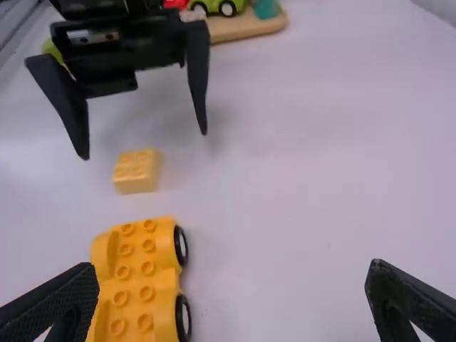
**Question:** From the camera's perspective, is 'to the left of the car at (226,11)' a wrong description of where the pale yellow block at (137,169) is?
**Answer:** no

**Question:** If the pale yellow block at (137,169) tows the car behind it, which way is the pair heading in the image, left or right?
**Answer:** left

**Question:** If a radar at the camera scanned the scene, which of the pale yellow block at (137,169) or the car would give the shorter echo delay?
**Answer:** the pale yellow block

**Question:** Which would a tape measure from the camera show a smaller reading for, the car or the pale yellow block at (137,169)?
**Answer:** the pale yellow block

